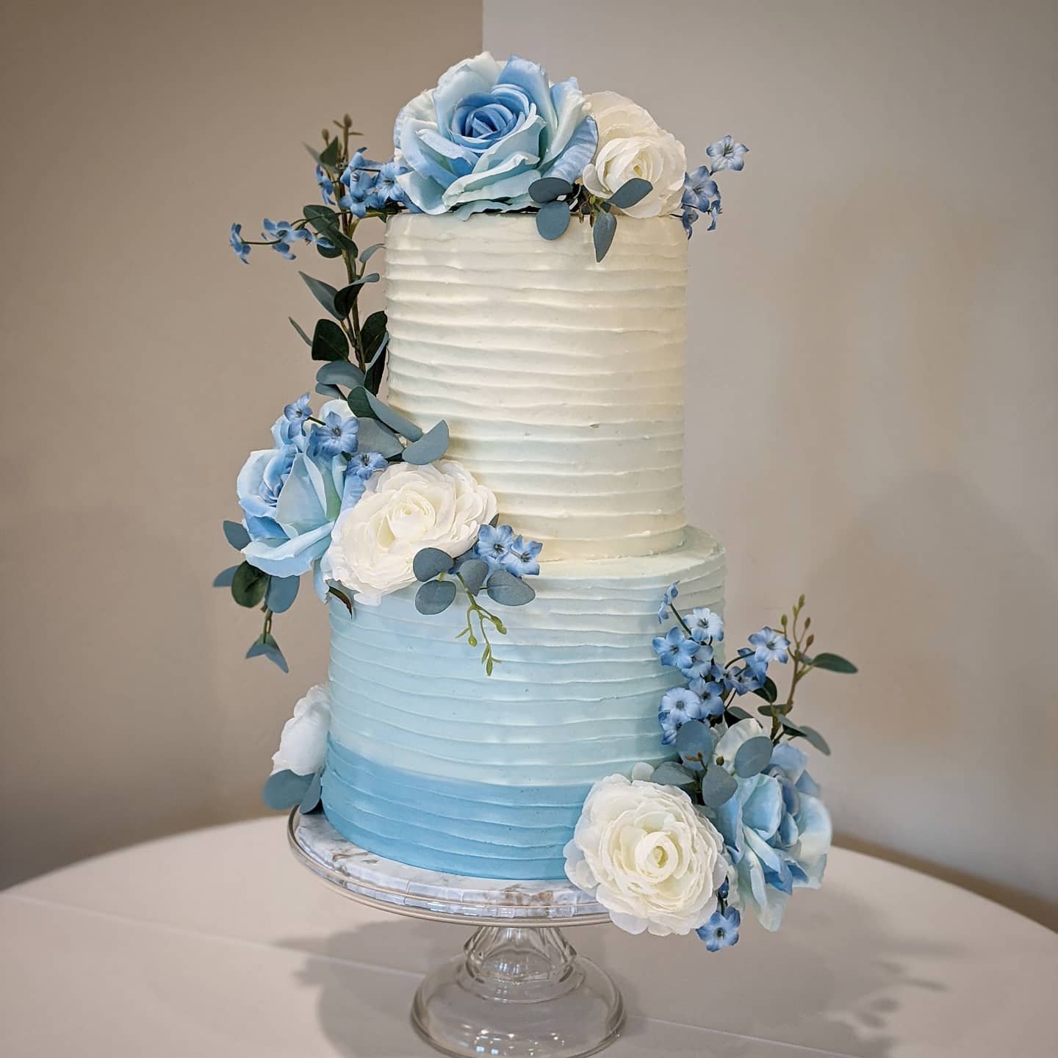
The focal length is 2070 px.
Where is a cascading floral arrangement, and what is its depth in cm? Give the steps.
Position in the image: (370, 437)
Edges: (278, 661), (560, 81)
Size in the image = √((560 − 278)² + (661 − 81)²) = 645 px
Actual size ≈ 32.8 cm
Depth = focal length × actual size ÷ size in the image = 2070 × 32.8 ÷ 645 = 105.3 cm
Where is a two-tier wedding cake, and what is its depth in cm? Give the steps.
Position in the image: (521, 523)
Edges: (438, 84), (629, 929)
Size in the image = √((629 − 438)² + (929 − 84)²) = 866 px
Actual size ≈ 44.4 cm
Depth = focal length × actual size ÷ size in the image = 2070 × 44.4 ÷ 866 = 106.1 cm
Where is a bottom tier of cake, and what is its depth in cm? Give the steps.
Position in the image: (504, 724)
Edges: (329, 819), (723, 571)
Size in the image = √((723 − 329)² + (819 − 571)²) = 466 px
Actual size ≈ 23.9 cm
Depth = focal length × actual size ÷ size in the image = 2070 × 23.9 ÷ 466 = 106.2 cm
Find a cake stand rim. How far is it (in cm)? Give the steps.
Position in the image: (441, 916)
Edges: (295, 856), (606, 923)
Size in the image = √((606 − 295)² + (923 − 856)²) = 318 px
Actual size ≈ 16.0 cm
Depth = focal length × actual size ÷ size in the image = 2070 × 16.0 ÷ 318 = 104.2 cm
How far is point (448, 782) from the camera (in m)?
1.065
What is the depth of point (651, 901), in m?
1.029
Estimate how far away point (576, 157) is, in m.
1.043
